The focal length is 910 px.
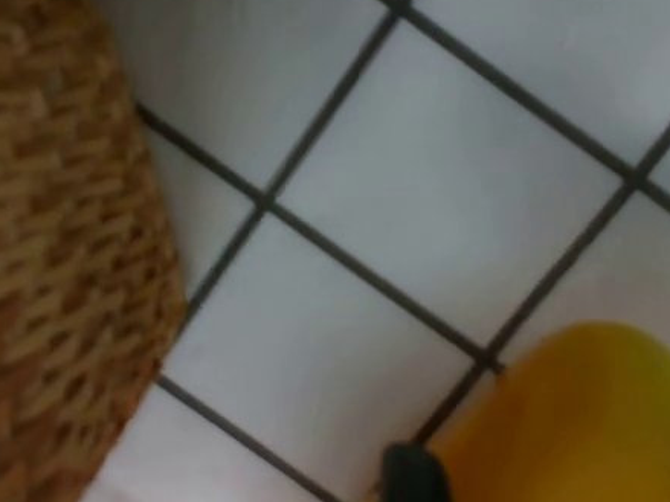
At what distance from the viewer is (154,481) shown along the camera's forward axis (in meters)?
0.19

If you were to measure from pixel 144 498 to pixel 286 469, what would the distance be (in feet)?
0.10

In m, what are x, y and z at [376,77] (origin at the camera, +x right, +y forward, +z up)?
(0.007, 0.167, 0.032)

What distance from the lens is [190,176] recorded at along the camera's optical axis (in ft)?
0.57

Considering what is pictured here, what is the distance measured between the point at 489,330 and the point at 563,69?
50 mm

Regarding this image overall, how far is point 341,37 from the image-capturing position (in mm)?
166

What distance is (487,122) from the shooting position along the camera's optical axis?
0.17 m

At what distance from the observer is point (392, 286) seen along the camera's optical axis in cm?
17.5

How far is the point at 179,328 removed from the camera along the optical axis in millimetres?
179

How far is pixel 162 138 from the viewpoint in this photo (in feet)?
0.56

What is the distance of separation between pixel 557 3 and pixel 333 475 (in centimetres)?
9.9

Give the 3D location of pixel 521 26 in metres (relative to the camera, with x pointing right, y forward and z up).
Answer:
(0.032, 0.164, 0.039)

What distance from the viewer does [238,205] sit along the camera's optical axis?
17.4 cm

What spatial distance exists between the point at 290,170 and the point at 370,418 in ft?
0.17
